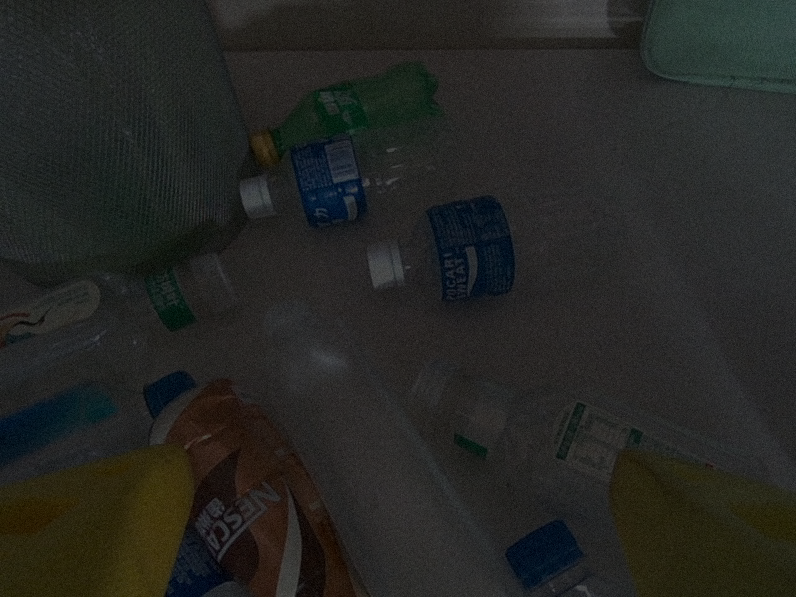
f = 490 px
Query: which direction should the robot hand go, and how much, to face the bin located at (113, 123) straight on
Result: 6 inches to the left and 2 inches up
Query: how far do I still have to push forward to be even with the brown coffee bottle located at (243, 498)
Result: about 3 inches
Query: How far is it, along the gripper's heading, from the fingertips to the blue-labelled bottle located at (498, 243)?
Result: about 8 inches
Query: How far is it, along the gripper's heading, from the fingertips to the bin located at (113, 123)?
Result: about 8 inches
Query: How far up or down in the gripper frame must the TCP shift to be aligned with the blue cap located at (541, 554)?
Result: 5 inches down
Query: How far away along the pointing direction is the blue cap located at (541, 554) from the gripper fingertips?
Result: about 3 inches
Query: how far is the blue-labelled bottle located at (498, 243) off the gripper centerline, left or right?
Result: 2 inches to the right
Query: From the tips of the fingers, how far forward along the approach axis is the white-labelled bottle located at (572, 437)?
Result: about 4 inches
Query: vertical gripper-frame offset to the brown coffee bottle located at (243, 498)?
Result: 4 inches down
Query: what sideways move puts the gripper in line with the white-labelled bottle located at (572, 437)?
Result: 3 inches to the right
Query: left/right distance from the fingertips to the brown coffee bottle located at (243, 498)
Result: 3 inches to the left
